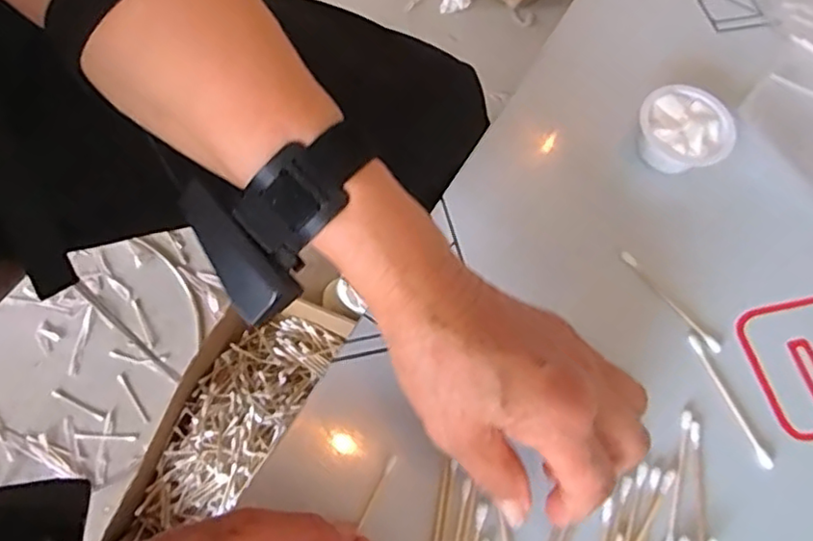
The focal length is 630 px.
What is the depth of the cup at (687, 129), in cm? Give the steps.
Opposite edges: (639, 129), (736, 129)
Real span ≈ 5.9 cm
Span in pixels = 736 − 639 = 97 px
Depth = focal length × real span / span in pixels = 630 × 5.9 / 97 = 38.3 cm
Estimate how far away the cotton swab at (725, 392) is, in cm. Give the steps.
Opposite edges: (691, 331), (770, 469)
Real span ≈ 8.3 cm
Span in pixels = √((770 − 691)² + (469 − 331)²) = 159 px
Depth = focal length × real span / span in pixels = 630 × 8.3 / 159 = 32.9 cm
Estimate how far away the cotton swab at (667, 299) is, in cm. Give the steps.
Opposite edges: (620, 251), (721, 352)
Real span ≈ 7.9 cm
Span in pixels = √((721 − 620)² + (352 − 251)²) = 143 px
Depth = focal length × real span / span in pixels = 630 × 7.9 / 143 = 34.8 cm
